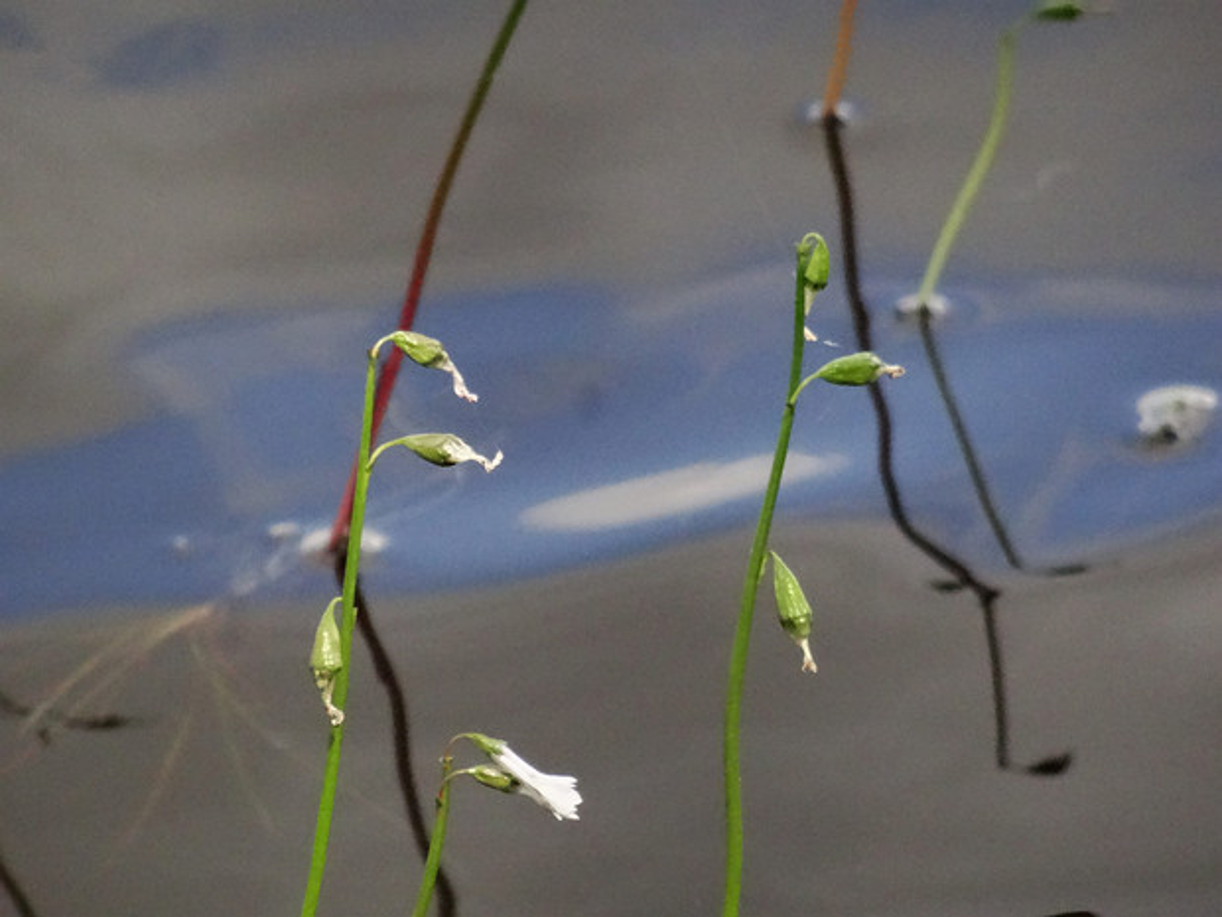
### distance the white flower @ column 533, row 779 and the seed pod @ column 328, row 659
1.1 inches

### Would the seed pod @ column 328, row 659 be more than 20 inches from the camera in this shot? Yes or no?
No

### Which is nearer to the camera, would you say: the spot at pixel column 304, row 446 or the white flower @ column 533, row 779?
The white flower @ column 533, row 779

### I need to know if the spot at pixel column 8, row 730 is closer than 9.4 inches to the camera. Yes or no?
No

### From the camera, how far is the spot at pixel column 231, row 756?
12.8 inches

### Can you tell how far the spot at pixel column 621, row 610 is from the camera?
13.7 inches

